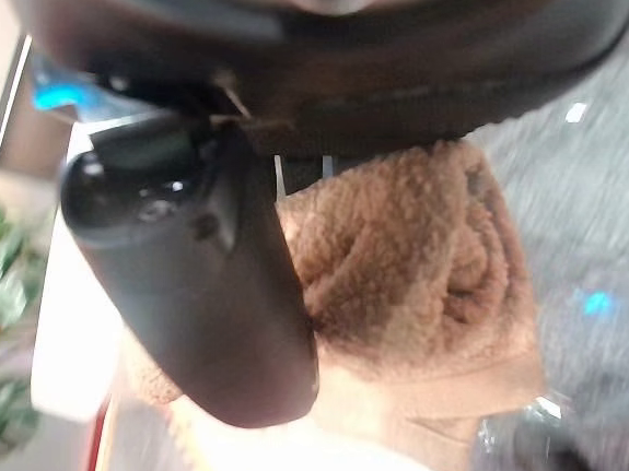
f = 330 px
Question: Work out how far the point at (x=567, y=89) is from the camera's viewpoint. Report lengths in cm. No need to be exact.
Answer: 6 cm

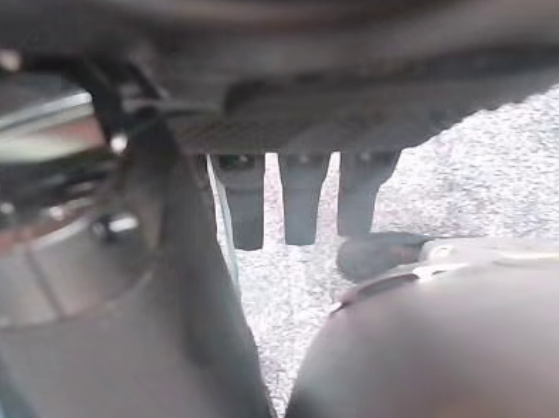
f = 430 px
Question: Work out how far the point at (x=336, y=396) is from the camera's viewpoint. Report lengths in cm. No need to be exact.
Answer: 9 cm

